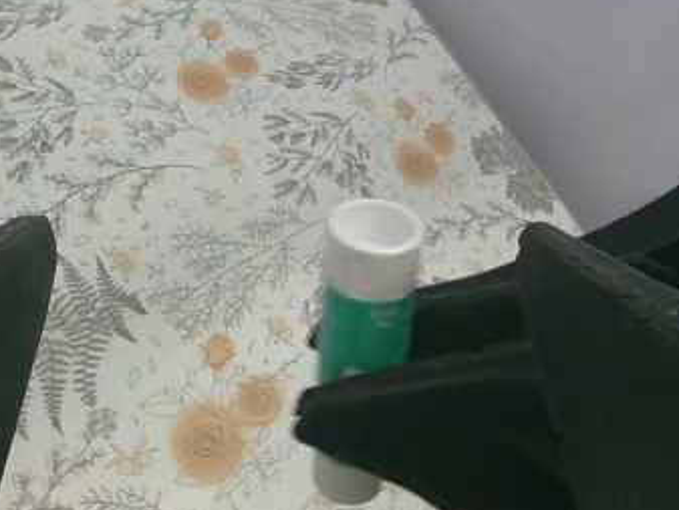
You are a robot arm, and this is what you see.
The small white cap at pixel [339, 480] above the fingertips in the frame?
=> no
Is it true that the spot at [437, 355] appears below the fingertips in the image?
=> yes
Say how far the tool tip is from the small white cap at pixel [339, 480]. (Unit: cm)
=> approx. 6.6 centimetres
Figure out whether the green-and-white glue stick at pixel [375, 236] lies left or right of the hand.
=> right
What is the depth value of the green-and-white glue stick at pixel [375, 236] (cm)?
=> approx. 15.4 centimetres
